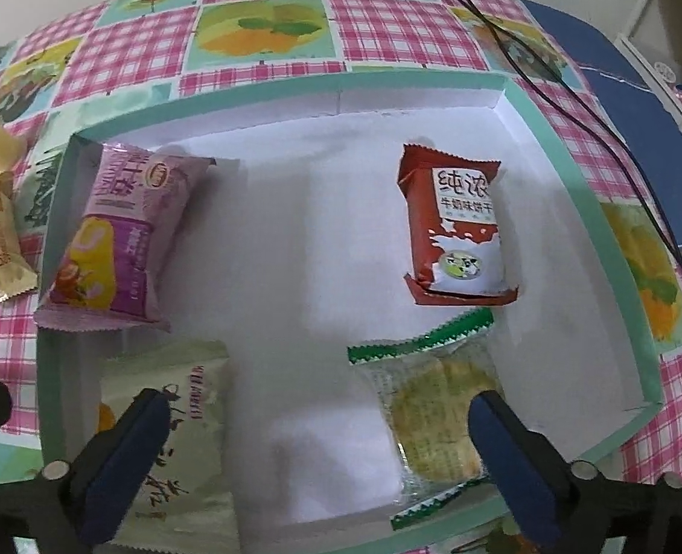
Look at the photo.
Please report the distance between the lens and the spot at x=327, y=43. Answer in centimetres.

25.0 centimetres

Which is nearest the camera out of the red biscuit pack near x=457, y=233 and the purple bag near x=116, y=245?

The purple bag

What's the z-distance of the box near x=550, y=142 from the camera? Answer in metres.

0.200 metres

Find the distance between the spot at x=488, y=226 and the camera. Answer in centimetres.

16.3 centimetres

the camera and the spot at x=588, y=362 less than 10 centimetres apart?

Nope

